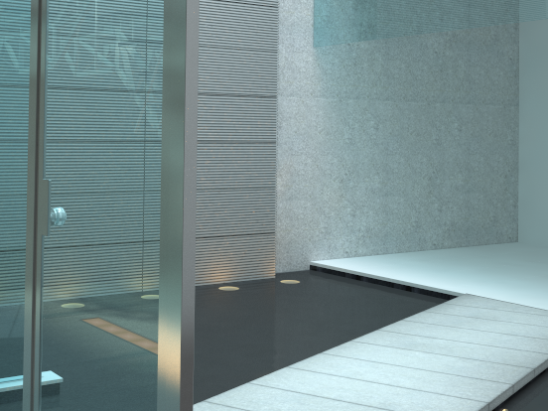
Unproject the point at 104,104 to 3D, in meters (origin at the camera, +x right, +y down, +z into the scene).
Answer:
(-0.38, -0.23, 1.97)

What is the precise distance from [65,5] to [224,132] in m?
3.66

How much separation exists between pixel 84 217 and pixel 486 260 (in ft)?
16.5

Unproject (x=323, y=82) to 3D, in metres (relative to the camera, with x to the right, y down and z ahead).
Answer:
(0.36, -0.91, 6.47)

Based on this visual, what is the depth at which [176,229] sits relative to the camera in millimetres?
1690

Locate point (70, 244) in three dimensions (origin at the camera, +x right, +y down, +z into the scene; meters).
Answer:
(-0.49, 0.09, 2.14)

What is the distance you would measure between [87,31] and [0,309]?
97 cm

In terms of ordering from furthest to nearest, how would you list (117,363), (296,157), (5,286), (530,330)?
(296,157)
(530,330)
(5,286)
(117,363)

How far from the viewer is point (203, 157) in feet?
18.8

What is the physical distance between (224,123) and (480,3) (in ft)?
6.01

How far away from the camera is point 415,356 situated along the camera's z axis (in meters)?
3.77

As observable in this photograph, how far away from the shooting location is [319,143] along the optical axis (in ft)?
21.3

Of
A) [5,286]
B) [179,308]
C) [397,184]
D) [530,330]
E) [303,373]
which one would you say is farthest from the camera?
[397,184]

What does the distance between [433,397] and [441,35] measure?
178 inches

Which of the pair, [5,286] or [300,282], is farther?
[300,282]

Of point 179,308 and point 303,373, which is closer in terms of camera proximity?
point 179,308

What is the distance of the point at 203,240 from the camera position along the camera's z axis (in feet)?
18.9

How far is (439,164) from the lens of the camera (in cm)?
720

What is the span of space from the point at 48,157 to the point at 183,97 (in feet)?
2.42

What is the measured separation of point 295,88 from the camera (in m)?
6.33

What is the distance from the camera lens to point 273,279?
6070mm

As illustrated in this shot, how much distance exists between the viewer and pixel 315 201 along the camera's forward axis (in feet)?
21.3

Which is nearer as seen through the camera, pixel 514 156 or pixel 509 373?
pixel 509 373
